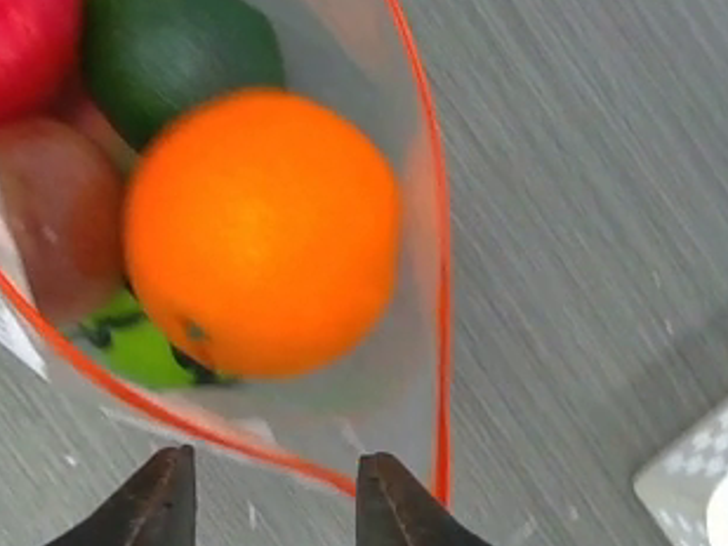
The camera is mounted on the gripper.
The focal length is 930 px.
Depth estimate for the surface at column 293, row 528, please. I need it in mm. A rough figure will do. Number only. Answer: 373
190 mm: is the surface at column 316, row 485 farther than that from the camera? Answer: Yes
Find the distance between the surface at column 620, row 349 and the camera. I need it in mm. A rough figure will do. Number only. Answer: 408
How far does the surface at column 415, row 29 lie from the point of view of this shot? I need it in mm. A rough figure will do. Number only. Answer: 409
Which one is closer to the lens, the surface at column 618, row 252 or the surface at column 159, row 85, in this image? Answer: surface at column 159, row 85
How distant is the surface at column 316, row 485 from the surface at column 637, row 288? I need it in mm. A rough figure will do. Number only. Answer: 163
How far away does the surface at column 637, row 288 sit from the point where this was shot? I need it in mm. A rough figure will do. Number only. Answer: 412
